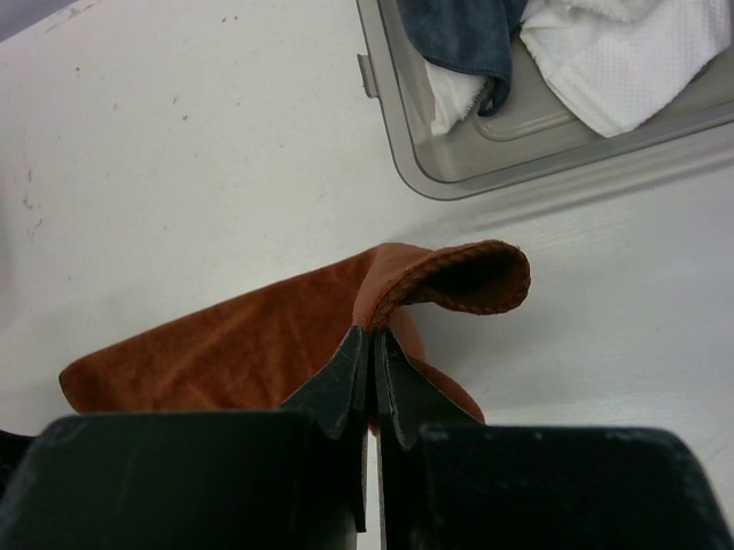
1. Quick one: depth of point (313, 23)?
roughly 45 centimetres
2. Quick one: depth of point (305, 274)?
roughly 44 centimetres
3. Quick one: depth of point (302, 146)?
roughly 45 centimetres
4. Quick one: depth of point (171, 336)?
roughly 49 centimetres
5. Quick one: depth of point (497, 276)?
roughly 16 centimetres
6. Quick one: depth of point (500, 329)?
roughly 39 centimetres
